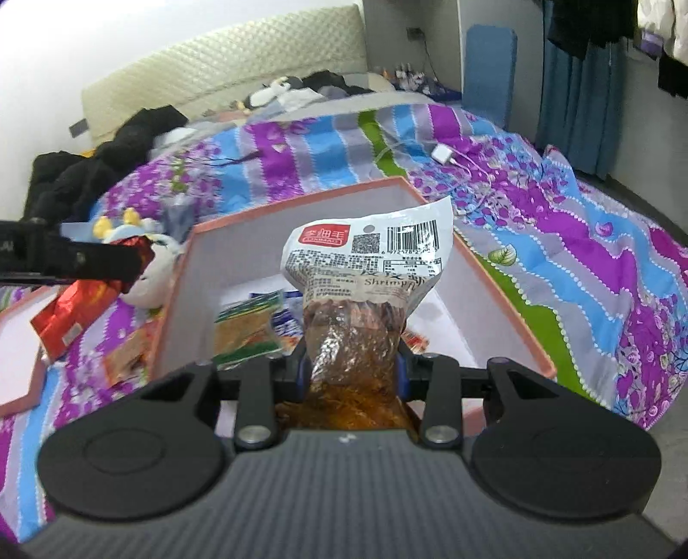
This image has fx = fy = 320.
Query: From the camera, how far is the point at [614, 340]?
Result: Maybe 26.3 centimeters.
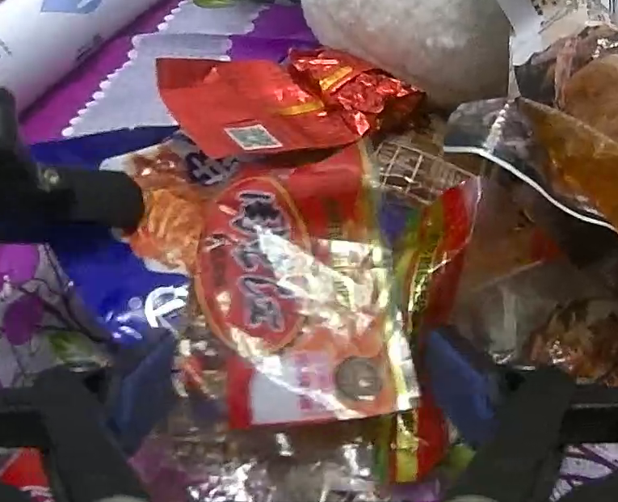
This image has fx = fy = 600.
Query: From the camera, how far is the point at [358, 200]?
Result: Maybe 18.1 centimeters.
